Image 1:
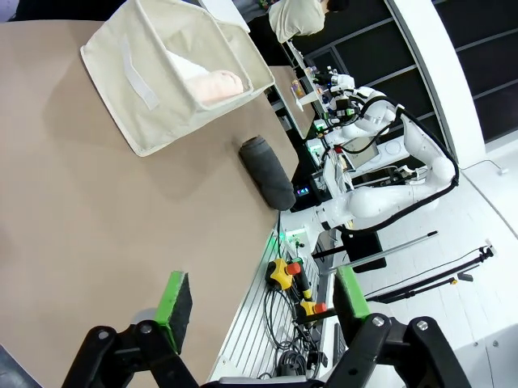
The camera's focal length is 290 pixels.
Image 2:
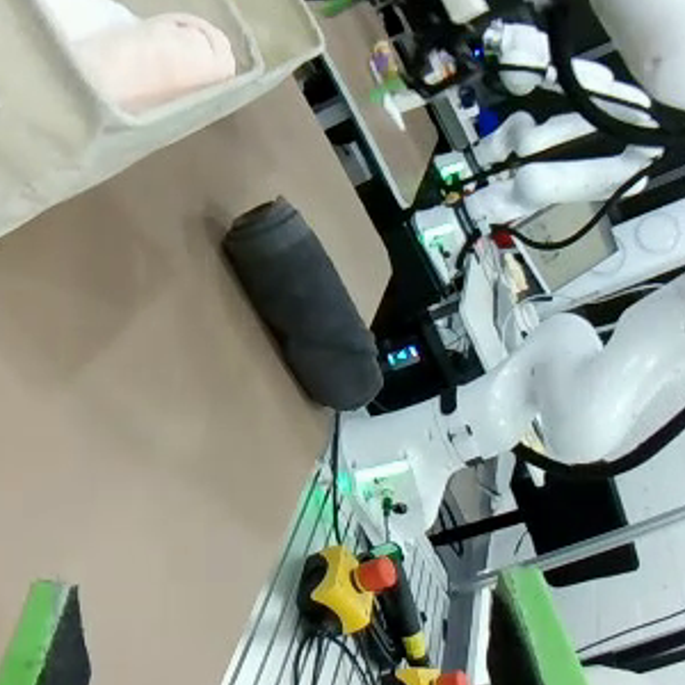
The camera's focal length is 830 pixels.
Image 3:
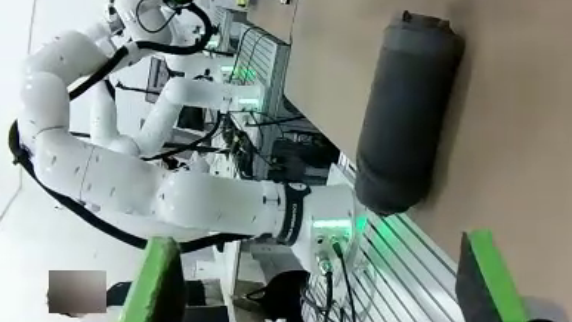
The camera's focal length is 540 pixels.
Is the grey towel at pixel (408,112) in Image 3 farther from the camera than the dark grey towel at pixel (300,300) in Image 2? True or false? false
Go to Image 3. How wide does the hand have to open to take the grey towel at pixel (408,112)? around 0.080 m
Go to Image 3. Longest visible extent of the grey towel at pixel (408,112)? around 0.210 m
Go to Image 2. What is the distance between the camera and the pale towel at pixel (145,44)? around 0.481 m
